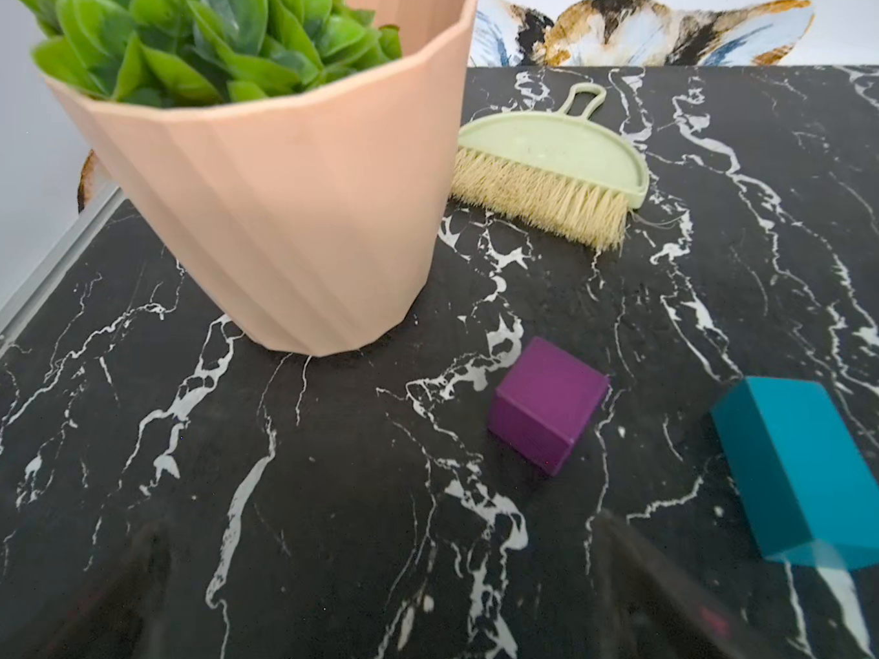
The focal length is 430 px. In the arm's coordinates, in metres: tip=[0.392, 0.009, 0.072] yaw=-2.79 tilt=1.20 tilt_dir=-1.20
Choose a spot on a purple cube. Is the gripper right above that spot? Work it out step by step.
Purple cube: pixel (546, 405)
Where the gripper would land: (396, 598)
Gap right in the picture ≈ 0.053 m
Gap up in the picture ≈ 0.046 m
Picture right, in the arm's axes = (cos(yaw), sin(yaw)) = (cos(-2.79), sin(-2.79)) = (-0.939, -0.344)
Picture up, in the arm's axes = (-sin(yaw), cos(yaw)) = (0.344, -0.939)
Move = gap right × picture right + gap up × picture up = 0.053 × (-0.939, -0.344) + 0.046 × (0.344, -0.939) = (-0.034, -0.061) m
New position = tip + move = (0.392, 0.009) + (-0.034, -0.061) = (0.358, -0.052) m
Length of the move = √((-0.034)² + (-0.061)²) = 0.070 m
Lined up (within 0.02 m)? 0.070 ≥ 0.02, so no
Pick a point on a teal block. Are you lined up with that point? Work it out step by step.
Teal block: pixel (804, 469)
Where the gripper would land: (396, 598)
Gap right in the picture ≈ 0.128 m
Gap up in the picture ≈ 0.026 m
Picture right, in the arm's axes = (cos(yaw), sin(yaw)) = (cos(-2.79), sin(-2.79)) = (-0.939, -0.344)
Picture up, in the arm's axes = (-sin(yaw), cos(yaw)) = (0.344, -0.939)
Move = gap right × picture right + gap up × picture up = 0.128 × (-0.939, -0.344) + 0.026 × (0.344, -0.939) = (-0.111, -0.068) m
New position = tip + move = (0.392, 0.009) + (-0.111, -0.068) = (0.281, -0.059) m
Length of the move = √((-0.111)² + (-0.068)²) = 0.130 m
Lined up (within 0.02 m)? 0.130 ≥ 0.02, so no
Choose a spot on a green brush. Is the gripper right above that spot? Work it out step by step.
Green brush: pixel (550, 176)
Where the gripper would land: (396, 598)
Gap right in the picture ≈ 0.095 m
Gap up in the picture ≈ 0.192 m
Picture right, in the arm's axes = (cos(yaw), sin(yaw)) = (cos(-2.79), sin(-2.79)) = (-0.939, -0.344)
Picture up, in the arm's axes = (-sin(yaw), cos(yaw)) = (0.344, -0.939)
Move = gap right × picture right + gap up × picture up = 0.095 × (-0.939, -0.344) + 0.192 × (0.344, -0.939) = (-0.023, -0.213) m
New position = tip + move = (0.392, 0.009) + (-0.023, -0.213) = (0.369, -0.204) m
Length of the move = √((-0.023)² + (-0.213)²) = 0.214 m
Lined up (within 0.02 m)? 0.214 ≥ 0.02, so no
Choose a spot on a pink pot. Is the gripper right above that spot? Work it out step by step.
Pink pot: pixel (288, 219)
Where the gripper would land: (396, 598)
Gap right in the picture ≈ -0.026 m
Gap up in the picture ≈ 0.071 m
Picture right, in the arm's axes = (cos(yaw), sin(yaw)) = (cos(-2.79), sin(-2.79)) = (-0.939, -0.344)
Picture up, in the arm's axes = (-sin(yaw), cos(yaw)) = (0.344, -0.939)
Move = gap right × picture right + gap up × picture up = -0.026 × (-0.939, -0.344) + 0.071 × (0.344, -0.939) = (0.049, -0.058) m
New position = tip + move = (0.392, 0.009) + (0.049, -0.058) = (0.441, -0.049) m
Length of the move = √(0.049² + (-0.058)²) = 0.076 m
Lined up (within 0.02 m)? 0.076 ≥ 0.02, so no
